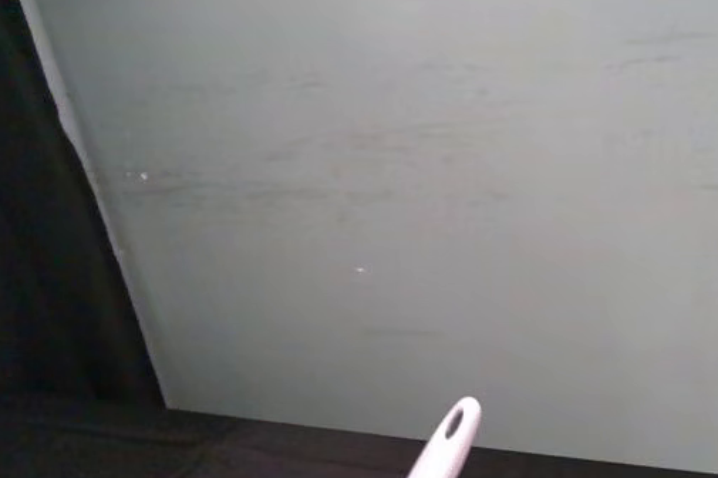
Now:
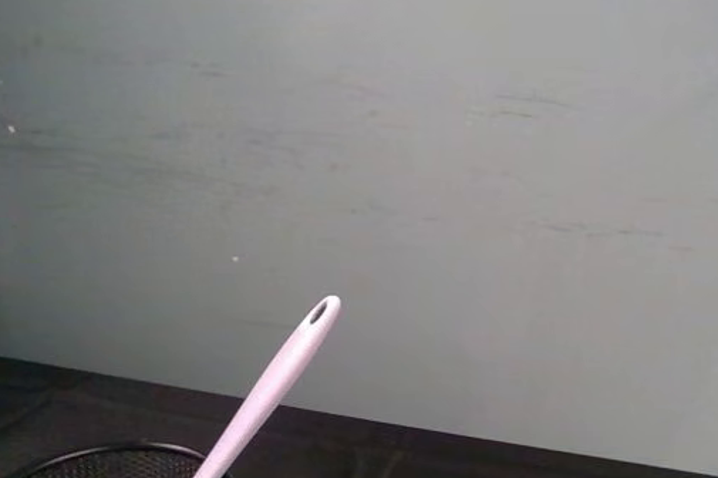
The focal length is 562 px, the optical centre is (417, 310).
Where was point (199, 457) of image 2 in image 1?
out of view
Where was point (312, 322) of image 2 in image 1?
[448, 435]
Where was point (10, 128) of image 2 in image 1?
[143, 176]
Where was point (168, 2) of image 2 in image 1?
[258, 20]
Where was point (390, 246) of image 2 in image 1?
[519, 235]
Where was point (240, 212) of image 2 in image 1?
[359, 221]
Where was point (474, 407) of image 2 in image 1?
[634, 398]
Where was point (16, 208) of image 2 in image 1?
[159, 248]
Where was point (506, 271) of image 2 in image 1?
[658, 244]
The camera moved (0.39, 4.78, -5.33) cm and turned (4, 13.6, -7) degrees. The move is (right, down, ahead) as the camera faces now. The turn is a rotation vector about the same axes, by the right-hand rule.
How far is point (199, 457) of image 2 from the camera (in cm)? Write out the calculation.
In image 1: out of view, so can't triangulate
Estimated depth ≈ 24.0 cm
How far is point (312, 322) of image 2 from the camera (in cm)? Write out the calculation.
In image 1: (448, 435)
Lens distortion: small
Without the rotation = (448, 435) rotated by (-4, -13.6, 7) degrees = (294, 474)
Shift in y = 474 − 322 = 152 px
Pixels from centre = 474 − 310 = 164 px
Depth = (focal length × move down − pixels from centre × move ahead) / shift = (562 × 4.78 − 164 × (-5.33)) / 152 = (2686.36 − (-874.12)) / 152 = 3560.48 / 152 = 23.4 cm
